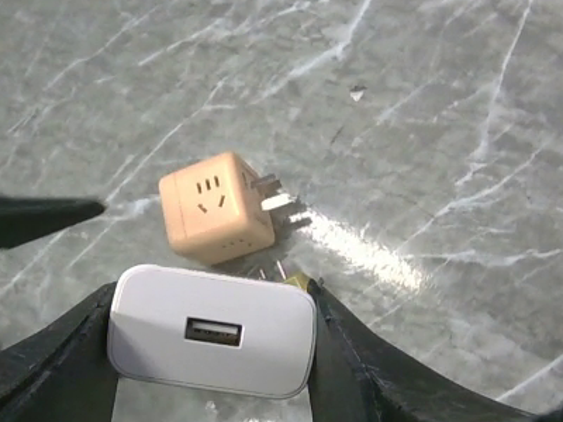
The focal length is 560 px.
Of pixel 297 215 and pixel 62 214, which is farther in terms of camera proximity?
pixel 297 215

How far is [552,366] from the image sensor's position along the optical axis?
0.317m

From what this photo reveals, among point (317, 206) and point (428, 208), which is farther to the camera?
point (317, 206)

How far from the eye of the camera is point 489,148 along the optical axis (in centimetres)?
36.2

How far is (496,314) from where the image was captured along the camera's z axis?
1.095 ft

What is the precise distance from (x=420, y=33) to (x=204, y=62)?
0.168 metres

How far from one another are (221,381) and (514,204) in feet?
0.911

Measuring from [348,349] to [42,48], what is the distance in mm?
523

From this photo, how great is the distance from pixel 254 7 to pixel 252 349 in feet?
1.262

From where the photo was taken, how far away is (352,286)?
36.4 centimetres

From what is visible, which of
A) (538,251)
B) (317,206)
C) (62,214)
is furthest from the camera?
(317,206)

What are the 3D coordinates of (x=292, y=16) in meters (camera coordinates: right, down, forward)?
(0.007, -0.152, 0.438)

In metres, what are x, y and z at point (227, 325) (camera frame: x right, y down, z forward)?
(-0.012, 0.026, 0.122)

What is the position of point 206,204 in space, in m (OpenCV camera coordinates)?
(-0.048, -0.004, 0.350)

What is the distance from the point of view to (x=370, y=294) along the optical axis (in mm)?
359

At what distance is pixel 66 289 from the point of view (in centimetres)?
43.6

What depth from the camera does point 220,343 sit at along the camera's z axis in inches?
4.78

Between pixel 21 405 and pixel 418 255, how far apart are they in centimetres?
30.7

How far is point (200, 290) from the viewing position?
122mm

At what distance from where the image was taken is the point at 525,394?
1.040ft

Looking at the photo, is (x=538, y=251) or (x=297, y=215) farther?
(x=297, y=215)

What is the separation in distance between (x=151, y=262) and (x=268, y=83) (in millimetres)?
164

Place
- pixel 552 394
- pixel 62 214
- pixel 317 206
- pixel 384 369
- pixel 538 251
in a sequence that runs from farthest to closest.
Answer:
1. pixel 317 206
2. pixel 538 251
3. pixel 552 394
4. pixel 62 214
5. pixel 384 369
